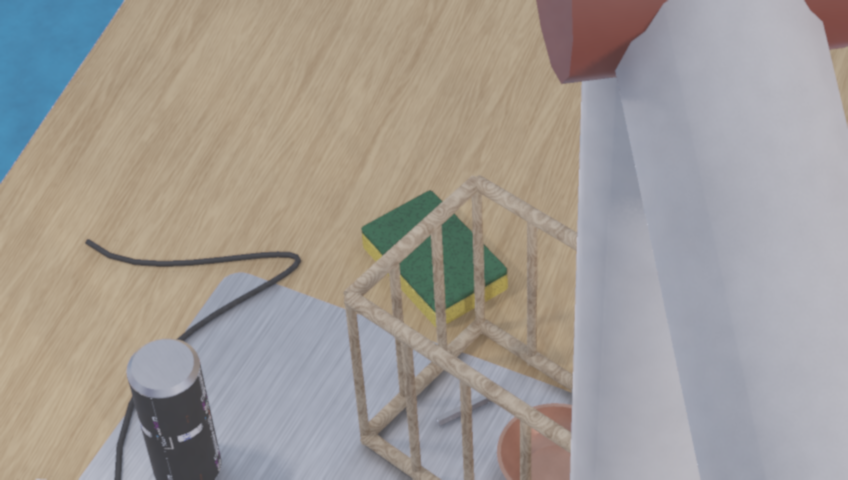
distance from the sponge at (421, 261) to pixel (601, 104)? Round it. Use a full sentence. -> The sponge at (421, 261) and pixel (601, 104) are 0.8 m apart.
Work out how far the can at (174, 411) is from the camera's viewpoint. Round it. Use a full sentence. -> The depth of the can at (174, 411) is 1.3 m.
Does the gap between the lens and pixel (247, 37) exceed 0.74 m? -> Yes.
Tell me the distance from the viewpoint to the sponge at (421, 261). Round it. Use a full sentence. -> The camera depth at the sponge at (421, 261) is 1.5 m.
Pixel (131, 73) vs pixel (728, 310): is the first one nearer the camera? -> No.
what is distance between pixel (728, 310) and the can at (174, 411)
Round it. Use a full sentence. -> As the crow flies, pixel (728, 310) to the can at (174, 411) is 0.8 m.
